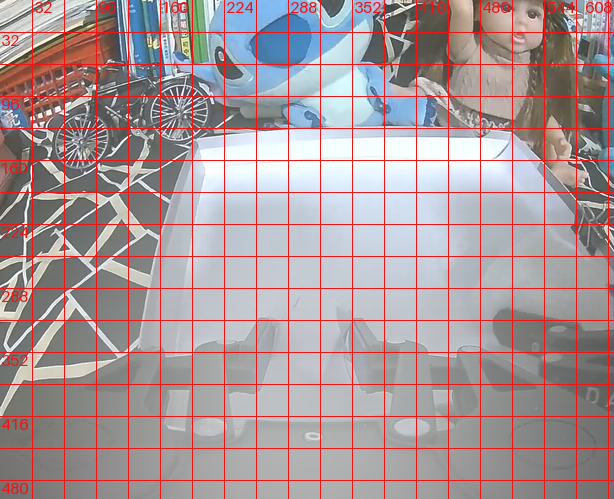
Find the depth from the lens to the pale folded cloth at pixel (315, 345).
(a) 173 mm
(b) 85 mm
(a)
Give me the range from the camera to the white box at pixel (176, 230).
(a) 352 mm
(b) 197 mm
(b)
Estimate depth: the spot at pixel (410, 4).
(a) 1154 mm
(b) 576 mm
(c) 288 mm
(c)
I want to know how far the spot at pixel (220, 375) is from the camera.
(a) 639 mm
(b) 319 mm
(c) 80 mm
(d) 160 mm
(c)
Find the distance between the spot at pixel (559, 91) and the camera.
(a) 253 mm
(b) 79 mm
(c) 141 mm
(a)
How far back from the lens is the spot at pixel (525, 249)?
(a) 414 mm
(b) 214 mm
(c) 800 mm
(b)
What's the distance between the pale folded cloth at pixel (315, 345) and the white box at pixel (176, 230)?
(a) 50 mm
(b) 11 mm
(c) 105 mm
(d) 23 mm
(c)
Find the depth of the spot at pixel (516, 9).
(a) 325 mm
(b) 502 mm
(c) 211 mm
(c)
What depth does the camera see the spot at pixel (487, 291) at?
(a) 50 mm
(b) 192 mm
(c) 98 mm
(b)
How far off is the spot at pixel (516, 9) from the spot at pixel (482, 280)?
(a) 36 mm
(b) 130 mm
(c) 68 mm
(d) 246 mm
(d)
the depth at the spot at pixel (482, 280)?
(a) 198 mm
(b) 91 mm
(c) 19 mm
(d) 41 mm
(a)
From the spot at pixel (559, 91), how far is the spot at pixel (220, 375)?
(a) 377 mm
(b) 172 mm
(a)
